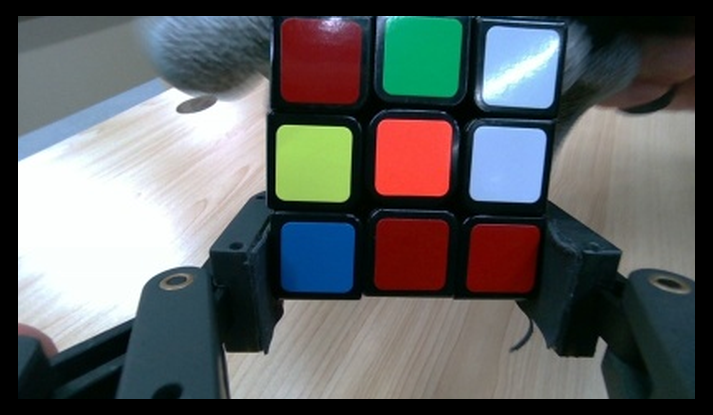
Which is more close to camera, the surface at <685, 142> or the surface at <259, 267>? The surface at <259, 267>.
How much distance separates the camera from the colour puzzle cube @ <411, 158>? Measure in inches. 3 inches.
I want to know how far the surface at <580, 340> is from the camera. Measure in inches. 3 inches.
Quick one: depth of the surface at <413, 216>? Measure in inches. 3 inches.
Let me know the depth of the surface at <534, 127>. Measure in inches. 3 inches.
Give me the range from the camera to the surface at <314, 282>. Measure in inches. 3 inches.
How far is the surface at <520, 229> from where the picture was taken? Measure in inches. 3 inches.
